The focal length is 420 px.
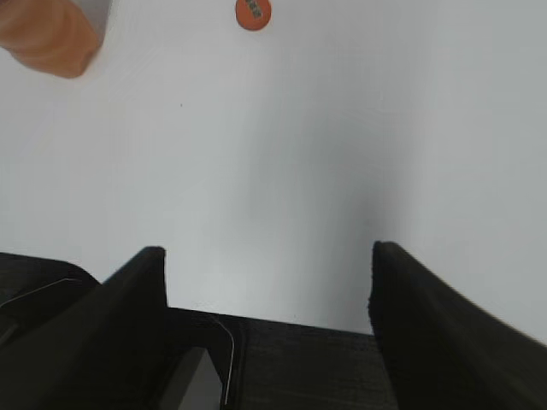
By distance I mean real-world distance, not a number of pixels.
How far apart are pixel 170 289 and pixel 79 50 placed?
0.640 ft

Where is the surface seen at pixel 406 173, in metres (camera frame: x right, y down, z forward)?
(0.107, -0.013, 0.344)

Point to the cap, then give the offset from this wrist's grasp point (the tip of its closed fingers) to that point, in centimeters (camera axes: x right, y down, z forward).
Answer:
[254, 13], offset (-1.6, -17.2, 22.9)

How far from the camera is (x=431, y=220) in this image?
34.2 centimetres

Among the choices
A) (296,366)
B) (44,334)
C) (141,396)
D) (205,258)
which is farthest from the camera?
(296,366)

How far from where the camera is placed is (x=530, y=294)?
0.338m

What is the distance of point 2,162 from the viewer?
34.2cm

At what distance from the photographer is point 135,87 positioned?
348mm

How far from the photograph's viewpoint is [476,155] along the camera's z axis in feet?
1.131

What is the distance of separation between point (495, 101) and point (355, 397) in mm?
938

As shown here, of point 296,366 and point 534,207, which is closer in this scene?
point 534,207

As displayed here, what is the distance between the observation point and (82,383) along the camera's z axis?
0.069 m

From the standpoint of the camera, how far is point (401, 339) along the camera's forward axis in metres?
0.099

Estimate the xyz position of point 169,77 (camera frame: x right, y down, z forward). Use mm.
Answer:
(-88, -93, 349)

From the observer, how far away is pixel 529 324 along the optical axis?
0.336 meters

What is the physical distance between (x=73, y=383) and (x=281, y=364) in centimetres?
109.4

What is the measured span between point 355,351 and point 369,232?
83.5cm

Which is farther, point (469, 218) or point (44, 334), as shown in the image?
point (469, 218)
